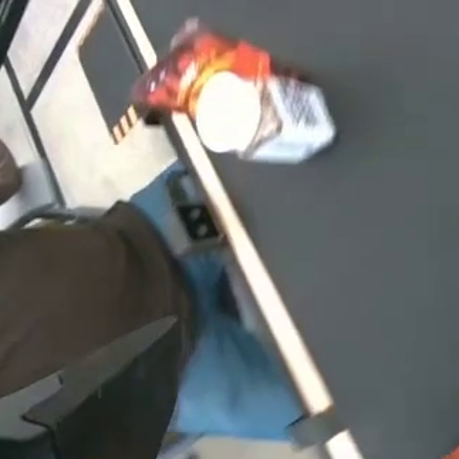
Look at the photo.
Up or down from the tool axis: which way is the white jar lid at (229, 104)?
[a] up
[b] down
[a]
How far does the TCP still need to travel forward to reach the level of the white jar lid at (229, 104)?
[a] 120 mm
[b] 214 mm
[b]
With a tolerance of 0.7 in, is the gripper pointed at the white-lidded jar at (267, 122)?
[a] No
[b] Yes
[a]
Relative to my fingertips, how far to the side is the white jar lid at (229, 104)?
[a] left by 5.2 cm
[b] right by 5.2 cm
[a]
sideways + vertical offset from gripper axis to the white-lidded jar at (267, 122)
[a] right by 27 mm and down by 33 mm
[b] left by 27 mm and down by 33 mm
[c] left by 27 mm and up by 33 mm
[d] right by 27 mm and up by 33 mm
[c]
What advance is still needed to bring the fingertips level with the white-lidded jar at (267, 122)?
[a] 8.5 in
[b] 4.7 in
[a]
